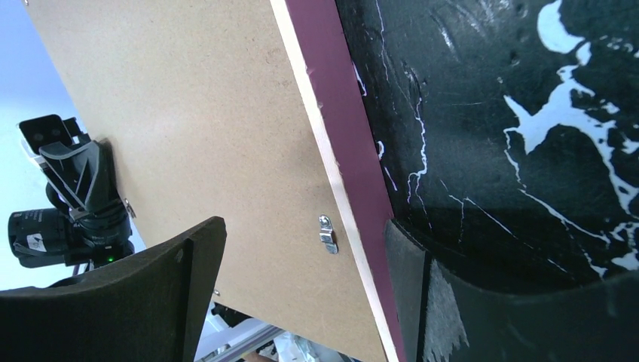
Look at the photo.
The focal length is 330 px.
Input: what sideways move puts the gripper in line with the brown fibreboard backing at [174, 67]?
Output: Left 3.5 inches.
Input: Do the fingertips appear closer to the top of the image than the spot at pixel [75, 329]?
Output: Yes.
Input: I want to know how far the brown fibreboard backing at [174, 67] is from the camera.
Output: 8.6 inches.
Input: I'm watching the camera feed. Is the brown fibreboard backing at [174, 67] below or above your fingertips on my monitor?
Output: Above.
